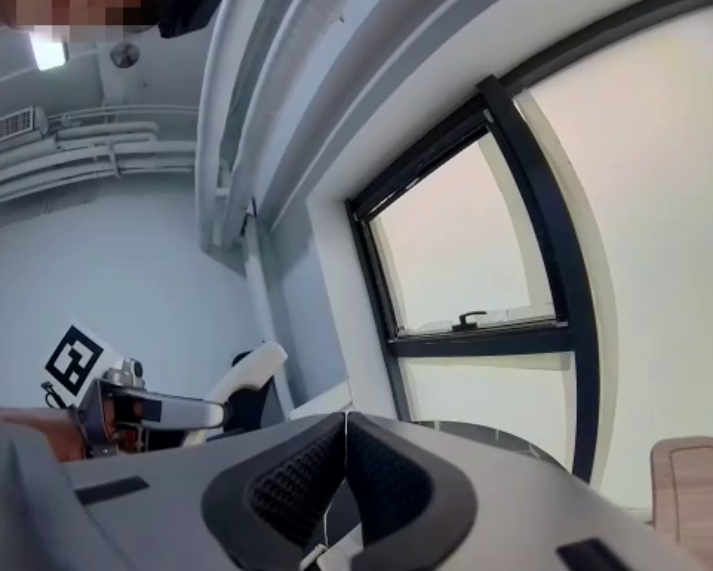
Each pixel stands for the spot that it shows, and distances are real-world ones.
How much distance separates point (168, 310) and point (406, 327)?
183.9 centimetres

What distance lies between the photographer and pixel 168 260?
1.586m

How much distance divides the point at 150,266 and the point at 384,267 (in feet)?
6.258

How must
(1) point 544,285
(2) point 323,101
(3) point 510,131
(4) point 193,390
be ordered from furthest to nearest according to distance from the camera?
(4) point 193,390 > (2) point 323,101 > (1) point 544,285 > (3) point 510,131

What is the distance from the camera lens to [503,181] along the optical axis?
2.347ft

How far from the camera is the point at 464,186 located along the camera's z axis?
2.749ft

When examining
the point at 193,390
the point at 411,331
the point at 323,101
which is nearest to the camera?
the point at 323,101

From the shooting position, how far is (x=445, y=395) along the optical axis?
3.302 ft

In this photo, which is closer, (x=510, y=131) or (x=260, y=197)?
(x=510, y=131)

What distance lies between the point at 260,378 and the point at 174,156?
2284 millimetres

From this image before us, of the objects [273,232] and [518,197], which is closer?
[518,197]

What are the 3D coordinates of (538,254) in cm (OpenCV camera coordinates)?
(62.2, -11.9, 65.2)

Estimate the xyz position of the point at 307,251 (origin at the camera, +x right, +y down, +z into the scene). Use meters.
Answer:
(-0.271, -0.192, 1.231)

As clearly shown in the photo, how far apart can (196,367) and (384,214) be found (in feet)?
5.909

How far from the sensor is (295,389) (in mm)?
1617

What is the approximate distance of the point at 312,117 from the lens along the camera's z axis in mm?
901

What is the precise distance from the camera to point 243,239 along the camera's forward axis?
1.612m

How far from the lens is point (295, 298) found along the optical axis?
4.873 ft

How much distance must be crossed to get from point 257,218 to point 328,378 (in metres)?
1.290

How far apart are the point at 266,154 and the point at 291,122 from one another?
19.7 cm

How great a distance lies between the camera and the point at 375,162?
3.312 feet

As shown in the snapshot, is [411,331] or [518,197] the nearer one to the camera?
[518,197]

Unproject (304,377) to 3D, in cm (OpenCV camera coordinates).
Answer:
(-39.1, 68.8, 156.7)
